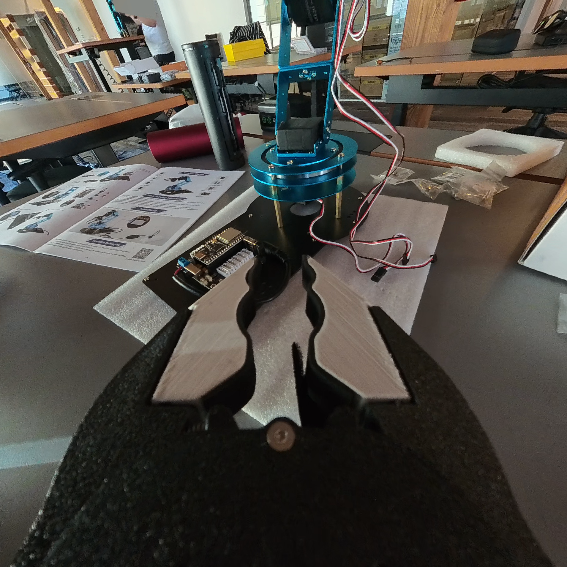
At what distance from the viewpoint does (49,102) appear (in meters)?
1.387

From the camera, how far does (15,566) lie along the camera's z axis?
0.039m

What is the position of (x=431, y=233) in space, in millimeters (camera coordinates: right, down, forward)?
(162, -55, 263)

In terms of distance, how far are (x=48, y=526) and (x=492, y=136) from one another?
60.6cm

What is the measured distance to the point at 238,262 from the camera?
0.725 ft

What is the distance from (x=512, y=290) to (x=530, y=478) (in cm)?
14.1

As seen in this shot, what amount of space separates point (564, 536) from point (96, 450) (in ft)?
0.642

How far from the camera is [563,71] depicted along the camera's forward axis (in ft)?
2.615

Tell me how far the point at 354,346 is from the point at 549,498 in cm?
14.4

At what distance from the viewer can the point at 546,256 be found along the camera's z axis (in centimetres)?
20.1

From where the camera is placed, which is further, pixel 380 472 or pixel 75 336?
pixel 75 336

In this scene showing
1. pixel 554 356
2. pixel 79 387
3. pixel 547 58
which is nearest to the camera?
pixel 554 356

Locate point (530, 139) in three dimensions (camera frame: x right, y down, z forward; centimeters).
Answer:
(38.2, -22.2, 37.0)

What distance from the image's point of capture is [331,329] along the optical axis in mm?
84

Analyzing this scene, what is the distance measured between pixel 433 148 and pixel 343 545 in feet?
1.782

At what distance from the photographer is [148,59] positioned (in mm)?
2336

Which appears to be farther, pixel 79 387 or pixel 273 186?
pixel 273 186

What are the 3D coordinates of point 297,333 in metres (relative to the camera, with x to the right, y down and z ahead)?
(0.011, 0.041, 0.196)

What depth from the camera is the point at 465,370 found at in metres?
0.164

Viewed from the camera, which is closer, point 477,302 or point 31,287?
point 477,302

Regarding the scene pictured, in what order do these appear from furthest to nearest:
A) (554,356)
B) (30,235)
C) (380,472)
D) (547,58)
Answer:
1. (547,58)
2. (30,235)
3. (554,356)
4. (380,472)

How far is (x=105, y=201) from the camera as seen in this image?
0.436 m

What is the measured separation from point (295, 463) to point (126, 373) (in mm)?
53
